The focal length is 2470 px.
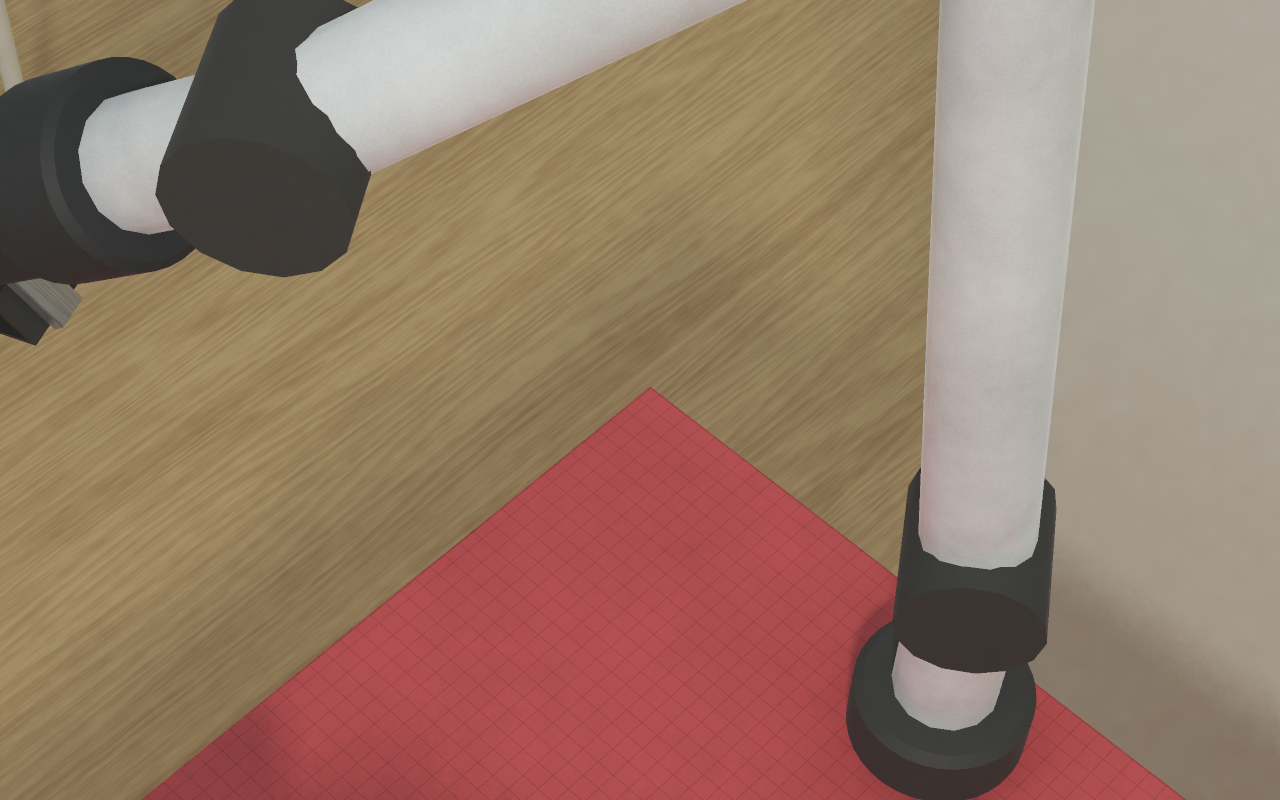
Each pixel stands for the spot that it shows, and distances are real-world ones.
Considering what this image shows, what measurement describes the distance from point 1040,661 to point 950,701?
24.17 inches

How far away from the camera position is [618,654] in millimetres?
1046

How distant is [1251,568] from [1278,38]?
355 millimetres

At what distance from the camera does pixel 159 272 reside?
213.1cm

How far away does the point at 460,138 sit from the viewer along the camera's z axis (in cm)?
223.9

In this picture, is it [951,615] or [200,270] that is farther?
[200,270]

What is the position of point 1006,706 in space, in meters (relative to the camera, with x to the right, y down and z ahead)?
(0.148, 0.124, 0.996)

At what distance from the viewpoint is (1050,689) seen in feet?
5.185

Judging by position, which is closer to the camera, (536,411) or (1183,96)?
(1183,96)

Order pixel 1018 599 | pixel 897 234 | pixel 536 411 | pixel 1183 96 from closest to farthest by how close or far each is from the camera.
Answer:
pixel 1018 599 → pixel 1183 96 → pixel 536 411 → pixel 897 234

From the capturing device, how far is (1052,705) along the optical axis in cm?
103.8

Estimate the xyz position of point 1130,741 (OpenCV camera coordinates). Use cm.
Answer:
(30.7, 21.4, 154.8)

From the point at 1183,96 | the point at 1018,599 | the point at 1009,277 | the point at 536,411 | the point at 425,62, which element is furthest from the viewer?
the point at 536,411

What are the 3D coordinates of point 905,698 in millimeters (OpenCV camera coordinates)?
(106, 119, 988)

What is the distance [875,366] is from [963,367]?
1285mm

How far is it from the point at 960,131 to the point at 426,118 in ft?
0.527

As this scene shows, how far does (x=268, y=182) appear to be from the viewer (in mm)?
684

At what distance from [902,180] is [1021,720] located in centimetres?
127.8

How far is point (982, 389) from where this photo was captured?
2.681 ft

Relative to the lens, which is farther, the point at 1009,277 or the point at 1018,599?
the point at 1018,599

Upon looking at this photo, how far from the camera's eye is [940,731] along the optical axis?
988 millimetres

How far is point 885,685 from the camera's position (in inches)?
39.38

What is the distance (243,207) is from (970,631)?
1.147 feet
